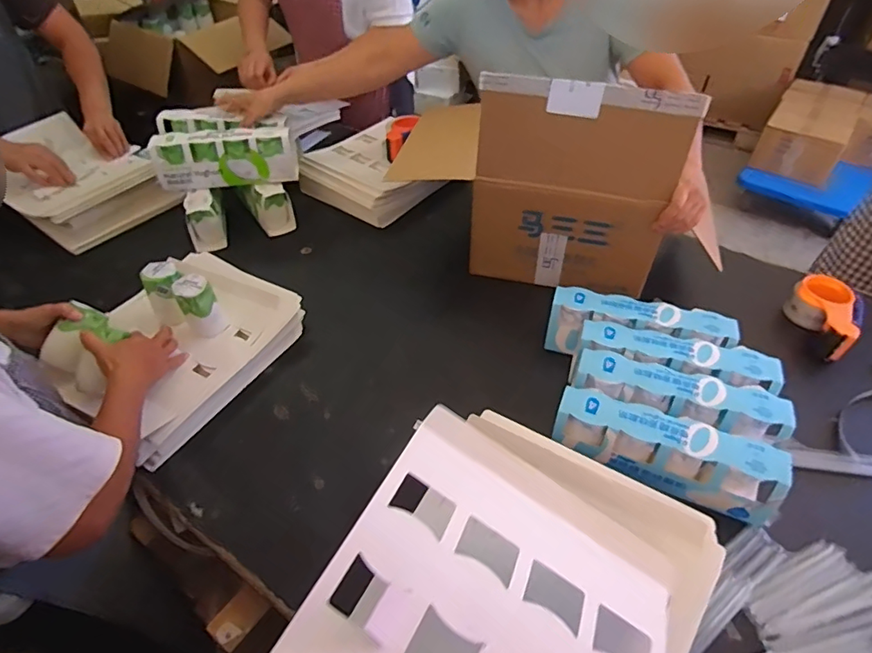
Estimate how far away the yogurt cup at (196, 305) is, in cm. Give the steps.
Edge pixels: (184, 274), (214, 337)
Real size ≈ 11.3 cm
Size in the image = √((214 - 184)² + (337 - 274)²) = 70 px
Focal length ≈ 510 px
Distance from the camera = focal length × real size / size in the image = 510 × 11.3 / 70 = 82.3 cm
